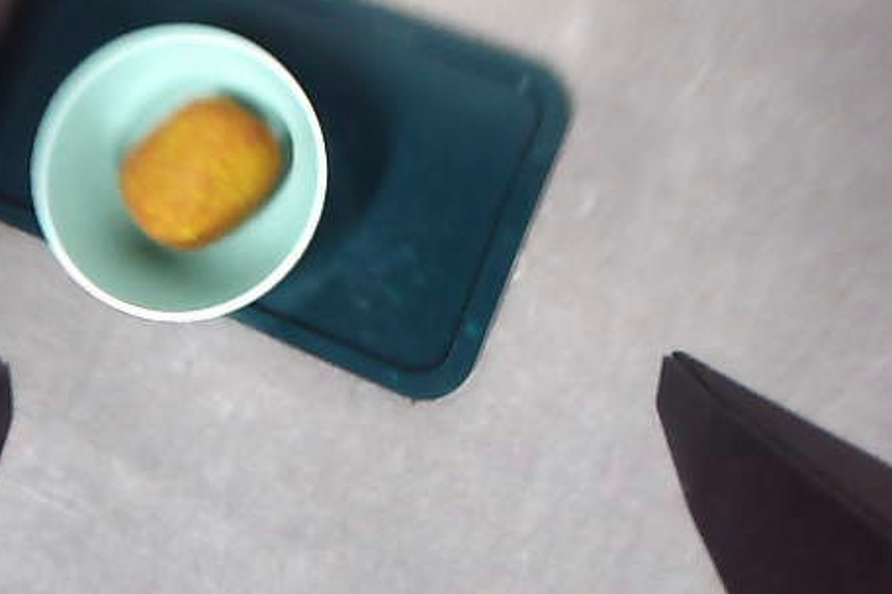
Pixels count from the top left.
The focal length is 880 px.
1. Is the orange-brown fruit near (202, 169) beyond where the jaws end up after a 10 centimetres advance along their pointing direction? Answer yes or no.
Yes.
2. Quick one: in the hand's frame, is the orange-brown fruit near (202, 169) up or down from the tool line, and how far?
Down 6.1 centimetres.
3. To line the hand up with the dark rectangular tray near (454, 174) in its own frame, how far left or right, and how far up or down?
Right 5.5 centimetres, down 7.6 centimetres.
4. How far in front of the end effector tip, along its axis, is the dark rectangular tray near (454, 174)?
27.3 centimetres.
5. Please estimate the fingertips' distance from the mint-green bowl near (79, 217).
27.5 centimetres.
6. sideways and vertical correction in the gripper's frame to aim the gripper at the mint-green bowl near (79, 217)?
Left 10.9 centimetres, down 8.2 centimetres.
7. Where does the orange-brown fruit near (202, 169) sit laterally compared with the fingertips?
Left 5.6 centimetres.
